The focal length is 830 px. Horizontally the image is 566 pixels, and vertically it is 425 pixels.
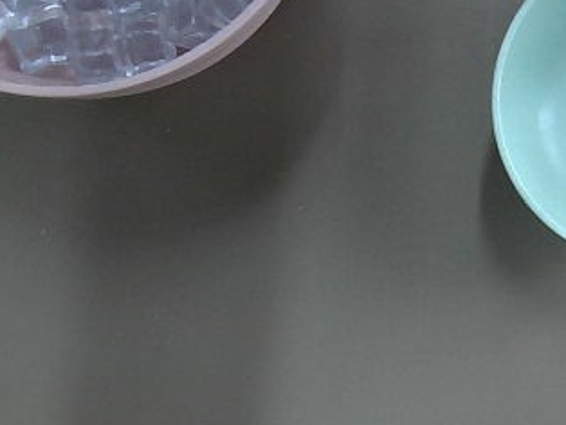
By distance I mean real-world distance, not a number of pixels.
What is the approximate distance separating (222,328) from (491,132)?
157 mm

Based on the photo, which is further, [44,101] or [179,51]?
[44,101]

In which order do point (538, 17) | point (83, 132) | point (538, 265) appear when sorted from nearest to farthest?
1. point (538, 17)
2. point (538, 265)
3. point (83, 132)

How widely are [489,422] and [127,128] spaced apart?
0.220 metres

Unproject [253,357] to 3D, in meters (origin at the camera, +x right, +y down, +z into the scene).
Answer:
(-0.014, 0.069, 0.395)

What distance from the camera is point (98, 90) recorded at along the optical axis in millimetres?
315

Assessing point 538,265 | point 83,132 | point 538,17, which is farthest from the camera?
point 83,132

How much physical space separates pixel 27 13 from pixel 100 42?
0.102 ft

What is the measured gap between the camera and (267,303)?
396mm

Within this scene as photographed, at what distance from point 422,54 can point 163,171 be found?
13.5 cm

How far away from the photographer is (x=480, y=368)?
38.1 centimetres

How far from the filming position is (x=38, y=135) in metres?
0.415

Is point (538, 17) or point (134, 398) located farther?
point (134, 398)

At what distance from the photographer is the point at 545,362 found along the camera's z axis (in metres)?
0.377

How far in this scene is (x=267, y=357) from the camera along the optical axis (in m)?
0.394

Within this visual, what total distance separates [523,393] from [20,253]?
0.247 meters

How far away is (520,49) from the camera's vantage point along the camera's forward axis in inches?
13.73

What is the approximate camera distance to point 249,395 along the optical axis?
0.393 meters

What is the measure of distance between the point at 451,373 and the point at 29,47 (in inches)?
9.11

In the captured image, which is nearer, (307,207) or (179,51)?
(179,51)

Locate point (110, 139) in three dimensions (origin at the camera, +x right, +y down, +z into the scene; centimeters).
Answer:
(-8.0, -3.4, 41.1)

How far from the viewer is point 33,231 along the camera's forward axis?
0.412 meters

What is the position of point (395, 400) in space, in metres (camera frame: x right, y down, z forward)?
(0.053, 0.089, 0.385)
